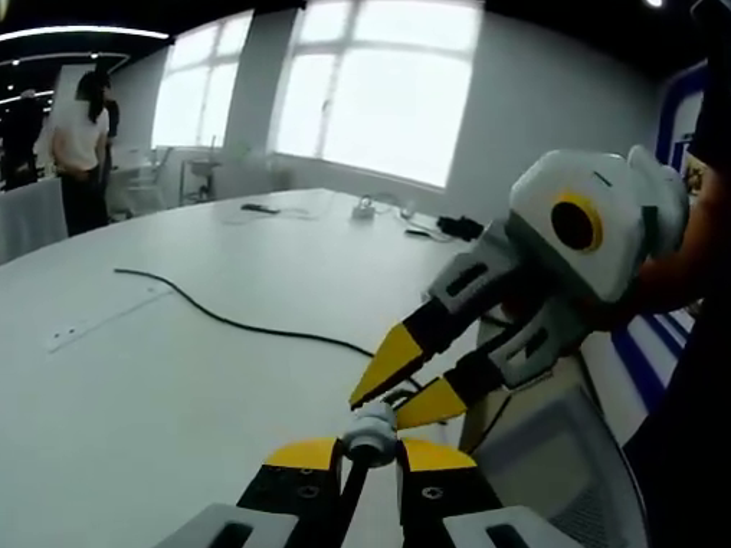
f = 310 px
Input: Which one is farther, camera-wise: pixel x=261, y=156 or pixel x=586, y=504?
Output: pixel x=261, y=156
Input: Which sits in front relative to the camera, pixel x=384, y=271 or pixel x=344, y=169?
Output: pixel x=384, y=271
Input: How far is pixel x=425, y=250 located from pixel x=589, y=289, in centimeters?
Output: 103.4cm
